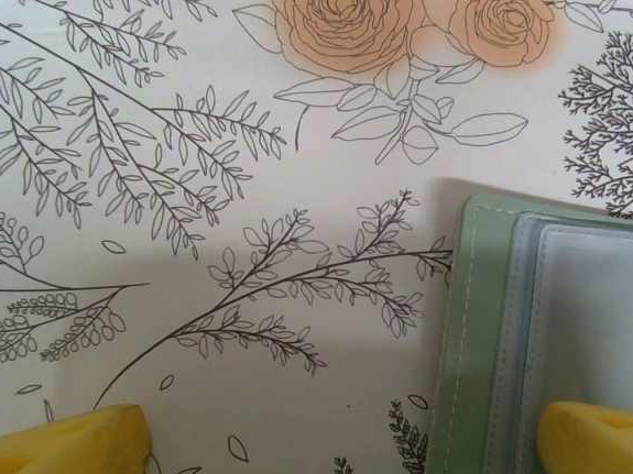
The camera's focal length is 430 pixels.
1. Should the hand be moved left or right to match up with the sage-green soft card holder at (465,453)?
Right.
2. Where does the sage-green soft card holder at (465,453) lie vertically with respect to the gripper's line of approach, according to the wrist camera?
0.009 m down.
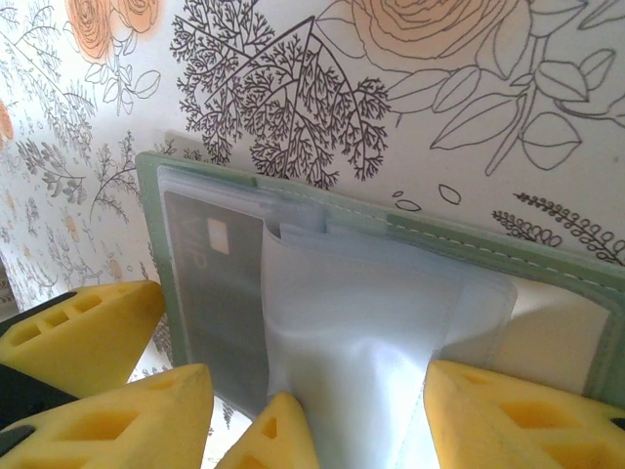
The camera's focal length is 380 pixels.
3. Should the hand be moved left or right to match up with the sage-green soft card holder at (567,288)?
Right.
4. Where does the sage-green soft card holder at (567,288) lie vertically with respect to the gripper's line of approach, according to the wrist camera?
0.033 m up.
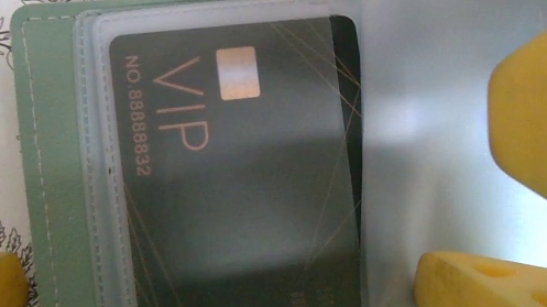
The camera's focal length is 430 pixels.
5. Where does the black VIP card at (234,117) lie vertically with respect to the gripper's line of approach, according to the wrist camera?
0.031 m up.
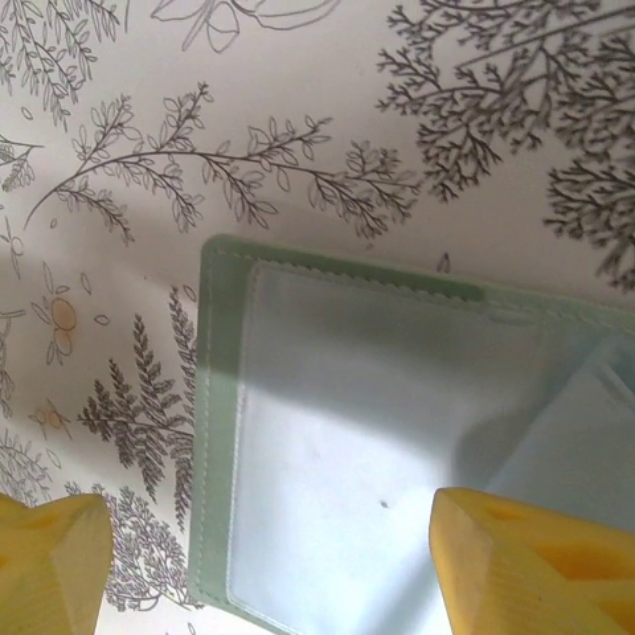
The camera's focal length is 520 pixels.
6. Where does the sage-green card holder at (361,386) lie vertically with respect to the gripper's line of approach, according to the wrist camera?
0.011 m up.
